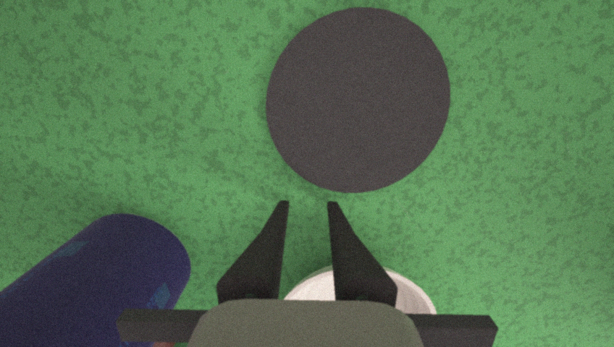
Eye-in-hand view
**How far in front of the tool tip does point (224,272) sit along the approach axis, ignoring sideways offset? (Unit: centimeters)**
0.5 centimeters

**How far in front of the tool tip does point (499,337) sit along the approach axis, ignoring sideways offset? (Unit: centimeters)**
0.5 centimeters

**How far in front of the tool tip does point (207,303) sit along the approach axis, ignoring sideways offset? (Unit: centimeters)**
0.6 centimeters

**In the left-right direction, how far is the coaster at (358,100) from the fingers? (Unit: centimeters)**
right: 2.6 centimeters

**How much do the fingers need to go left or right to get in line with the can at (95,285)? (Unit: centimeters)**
left: 9.7 centimeters

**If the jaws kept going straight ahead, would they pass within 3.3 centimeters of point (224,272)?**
no

